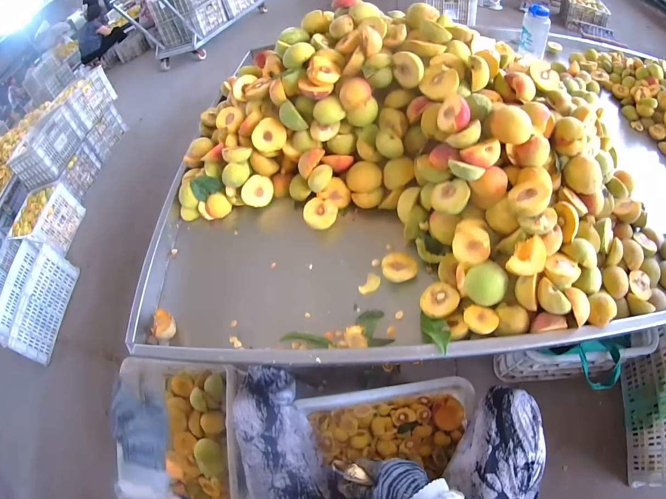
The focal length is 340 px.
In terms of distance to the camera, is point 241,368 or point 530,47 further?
point 530,47

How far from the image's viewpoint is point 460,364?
83.8 centimetres

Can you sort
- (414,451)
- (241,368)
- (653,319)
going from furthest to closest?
(241,368) > (414,451) > (653,319)

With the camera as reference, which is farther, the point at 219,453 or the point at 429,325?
the point at 219,453

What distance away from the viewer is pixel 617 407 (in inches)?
24.43

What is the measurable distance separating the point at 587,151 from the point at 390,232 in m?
0.410

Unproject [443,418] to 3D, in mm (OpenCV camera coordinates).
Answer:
(203, 326, 571)

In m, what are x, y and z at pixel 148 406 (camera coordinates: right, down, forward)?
(-0.227, 0.178, 0.329)

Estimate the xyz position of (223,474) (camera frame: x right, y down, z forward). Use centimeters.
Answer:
(-27.0, 49.3, 61.2)

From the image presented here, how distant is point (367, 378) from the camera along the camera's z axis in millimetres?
866

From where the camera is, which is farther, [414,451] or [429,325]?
[414,451]

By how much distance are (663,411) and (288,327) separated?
906 millimetres

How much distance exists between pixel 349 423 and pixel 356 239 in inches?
14.22

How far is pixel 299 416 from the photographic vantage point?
1.864 feet

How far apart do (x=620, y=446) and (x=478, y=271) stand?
2.567ft

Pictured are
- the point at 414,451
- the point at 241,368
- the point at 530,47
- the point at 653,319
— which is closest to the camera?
the point at 653,319

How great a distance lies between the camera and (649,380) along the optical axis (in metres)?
0.549

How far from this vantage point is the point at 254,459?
455 mm

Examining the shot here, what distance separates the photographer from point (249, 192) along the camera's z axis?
0.695 m

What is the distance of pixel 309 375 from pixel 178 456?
443mm

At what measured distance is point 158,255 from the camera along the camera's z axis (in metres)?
0.688

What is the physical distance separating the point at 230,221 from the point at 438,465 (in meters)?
0.673

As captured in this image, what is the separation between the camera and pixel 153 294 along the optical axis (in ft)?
2.142
